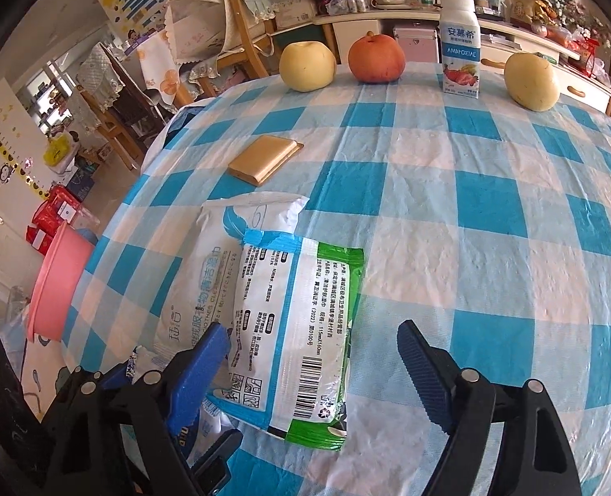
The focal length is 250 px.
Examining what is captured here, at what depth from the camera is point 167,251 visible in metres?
0.218

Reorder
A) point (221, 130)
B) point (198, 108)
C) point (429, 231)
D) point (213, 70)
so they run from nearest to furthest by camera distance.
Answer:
point (429, 231)
point (221, 130)
point (198, 108)
point (213, 70)

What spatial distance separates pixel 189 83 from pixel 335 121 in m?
1.461

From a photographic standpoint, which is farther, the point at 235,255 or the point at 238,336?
the point at 235,255

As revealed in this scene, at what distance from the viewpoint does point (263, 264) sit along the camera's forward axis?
0.439 feet

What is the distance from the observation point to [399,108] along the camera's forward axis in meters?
0.232

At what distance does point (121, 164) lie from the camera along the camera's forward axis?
78.33 inches

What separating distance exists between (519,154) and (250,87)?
0.452m

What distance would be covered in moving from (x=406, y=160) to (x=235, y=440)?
229 millimetres

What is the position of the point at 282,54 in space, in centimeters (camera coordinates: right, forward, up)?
(-3.4, 27.4, 26.9)

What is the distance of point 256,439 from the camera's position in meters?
0.113

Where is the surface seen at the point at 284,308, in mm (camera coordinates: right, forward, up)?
(-10, 118, -29)

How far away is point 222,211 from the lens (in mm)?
179

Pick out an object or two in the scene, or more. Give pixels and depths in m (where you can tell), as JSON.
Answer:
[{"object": "pink basin", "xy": [56, 282]}, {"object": "white packet", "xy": [201, 282], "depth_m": 0.154}, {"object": "green-edged packet", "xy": [296, 327], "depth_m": 0.114}]

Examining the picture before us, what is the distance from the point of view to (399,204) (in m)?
0.167

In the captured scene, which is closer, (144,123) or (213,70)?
(213,70)

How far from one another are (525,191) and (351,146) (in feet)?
0.522

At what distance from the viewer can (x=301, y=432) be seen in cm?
9.9
